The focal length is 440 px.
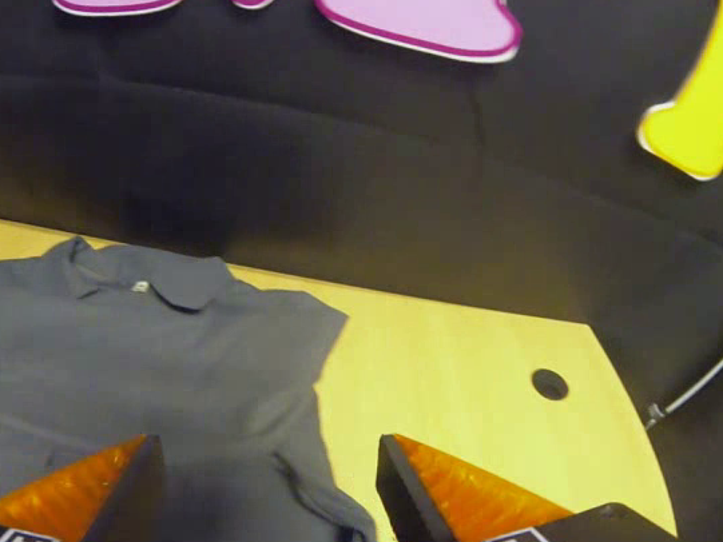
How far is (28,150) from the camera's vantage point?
324 mm

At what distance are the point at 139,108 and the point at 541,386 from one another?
51.0 cm

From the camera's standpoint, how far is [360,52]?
0.909 ft

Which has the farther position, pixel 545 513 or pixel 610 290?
pixel 610 290

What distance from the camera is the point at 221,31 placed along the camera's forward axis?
0.25 metres

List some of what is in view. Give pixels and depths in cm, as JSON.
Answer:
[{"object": "grey shirt", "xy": [108, 373], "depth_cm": 29.6}]

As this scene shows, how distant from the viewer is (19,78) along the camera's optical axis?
253 millimetres

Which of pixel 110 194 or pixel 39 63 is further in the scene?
pixel 110 194

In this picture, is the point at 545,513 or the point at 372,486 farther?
the point at 372,486

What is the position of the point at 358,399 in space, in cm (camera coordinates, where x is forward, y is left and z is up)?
(36.8, -0.1, -13.0)

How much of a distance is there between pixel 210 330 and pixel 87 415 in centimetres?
15.0

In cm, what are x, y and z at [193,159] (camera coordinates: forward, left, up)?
(35.4, 14.9, 11.6)

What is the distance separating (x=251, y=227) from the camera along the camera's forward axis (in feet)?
1.41

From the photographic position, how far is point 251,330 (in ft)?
1.26

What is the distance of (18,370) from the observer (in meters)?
0.26

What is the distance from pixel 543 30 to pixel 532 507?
333 mm

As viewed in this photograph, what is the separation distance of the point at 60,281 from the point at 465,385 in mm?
428

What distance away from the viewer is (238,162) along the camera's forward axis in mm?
358
